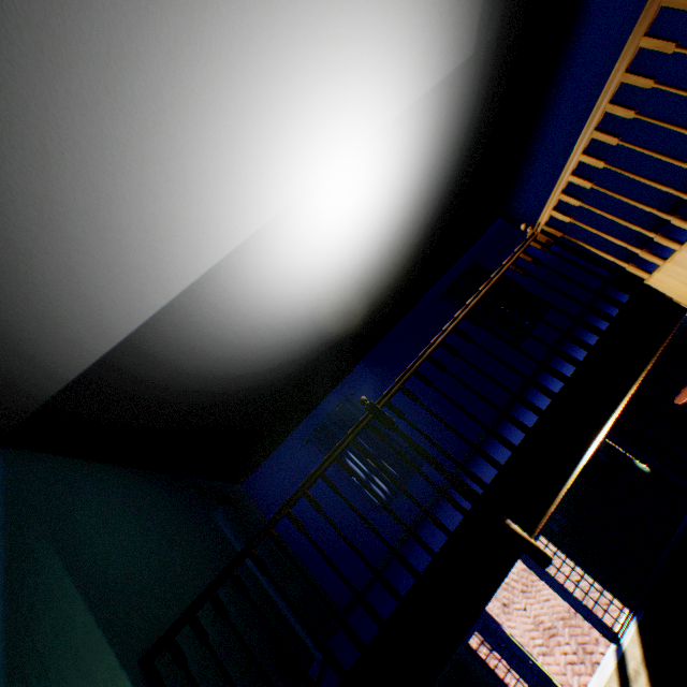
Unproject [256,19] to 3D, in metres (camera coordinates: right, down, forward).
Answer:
(-0.62, -2.29, 2.43)

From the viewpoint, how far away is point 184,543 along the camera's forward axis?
157 inches

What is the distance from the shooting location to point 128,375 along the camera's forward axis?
3.48 meters

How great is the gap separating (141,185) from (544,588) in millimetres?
12042

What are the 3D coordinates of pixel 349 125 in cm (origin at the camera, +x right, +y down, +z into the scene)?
(6, -232, 364)

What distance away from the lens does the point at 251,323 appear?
445 cm

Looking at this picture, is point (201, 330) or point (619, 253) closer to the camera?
point (201, 330)

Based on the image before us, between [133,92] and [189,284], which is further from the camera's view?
[189,284]

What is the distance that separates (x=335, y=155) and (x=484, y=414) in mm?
6144

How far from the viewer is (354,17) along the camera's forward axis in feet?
9.73

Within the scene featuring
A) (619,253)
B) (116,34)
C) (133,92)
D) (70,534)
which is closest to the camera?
(116,34)

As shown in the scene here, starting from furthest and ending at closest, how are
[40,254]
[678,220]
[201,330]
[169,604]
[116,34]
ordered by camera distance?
[201,330]
[169,604]
[678,220]
[40,254]
[116,34]

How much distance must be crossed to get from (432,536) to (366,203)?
14.1 ft

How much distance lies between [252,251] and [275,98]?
4.64 ft

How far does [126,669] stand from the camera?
226 centimetres

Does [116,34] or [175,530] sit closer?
[116,34]

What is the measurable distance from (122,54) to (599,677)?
971 cm

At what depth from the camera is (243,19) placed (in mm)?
2373

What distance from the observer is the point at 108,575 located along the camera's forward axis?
275 centimetres

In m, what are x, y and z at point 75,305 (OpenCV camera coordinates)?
(-2.10, -0.30, 2.70)

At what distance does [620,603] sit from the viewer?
6.02m

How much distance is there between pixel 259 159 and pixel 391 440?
5982 millimetres

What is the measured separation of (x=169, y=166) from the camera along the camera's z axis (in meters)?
2.59
